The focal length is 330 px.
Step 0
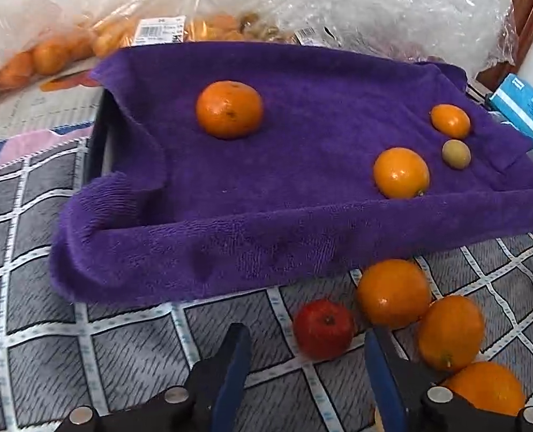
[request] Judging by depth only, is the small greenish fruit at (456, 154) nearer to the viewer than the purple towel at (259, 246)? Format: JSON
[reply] {"estimate": false}
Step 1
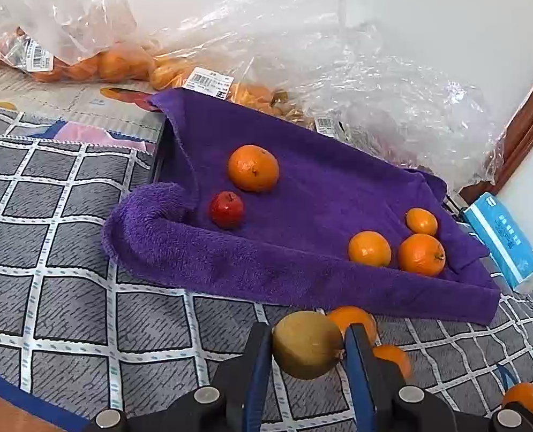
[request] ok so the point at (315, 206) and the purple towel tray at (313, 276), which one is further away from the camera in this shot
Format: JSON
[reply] {"estimate": "point at (315, 206)"}
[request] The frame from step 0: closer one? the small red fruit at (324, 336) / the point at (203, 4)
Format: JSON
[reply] {"estimate": "small red fruit at (324, 336)"}
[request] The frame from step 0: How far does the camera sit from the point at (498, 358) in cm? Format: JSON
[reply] {"estimate_cm": 12.4}
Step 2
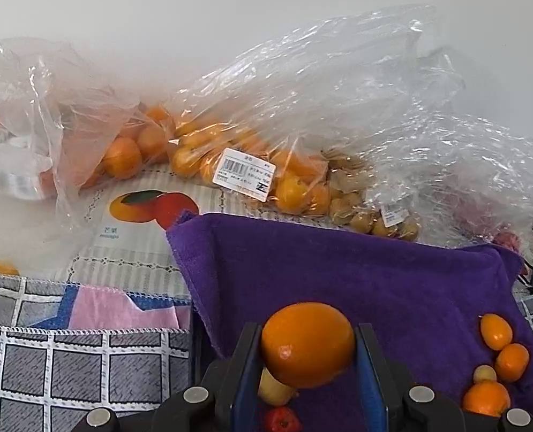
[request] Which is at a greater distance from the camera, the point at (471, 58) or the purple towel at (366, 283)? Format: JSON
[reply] {"estimate": "point at (471, 58)"}
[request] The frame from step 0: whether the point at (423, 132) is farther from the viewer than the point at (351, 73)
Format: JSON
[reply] {"estimate": false}
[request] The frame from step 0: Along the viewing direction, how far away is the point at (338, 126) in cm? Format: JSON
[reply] {"estimate_cm": 23.7}
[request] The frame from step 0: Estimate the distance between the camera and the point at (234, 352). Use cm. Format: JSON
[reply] {"estimate_cm": 9.5}
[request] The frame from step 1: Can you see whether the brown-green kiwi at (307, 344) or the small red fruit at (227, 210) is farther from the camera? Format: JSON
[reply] {"estimate": "small red fruit"}
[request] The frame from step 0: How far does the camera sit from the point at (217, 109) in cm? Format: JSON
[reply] {"estimate_cm": 18.6}
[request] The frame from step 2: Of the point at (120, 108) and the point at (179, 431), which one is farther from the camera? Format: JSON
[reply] {"estimate": "point at (120, 108)"}
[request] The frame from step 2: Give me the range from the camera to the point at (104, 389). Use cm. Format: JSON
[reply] {"estimate_cm": 16.7}
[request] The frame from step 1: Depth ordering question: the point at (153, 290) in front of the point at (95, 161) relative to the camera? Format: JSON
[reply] {"estimate": true}
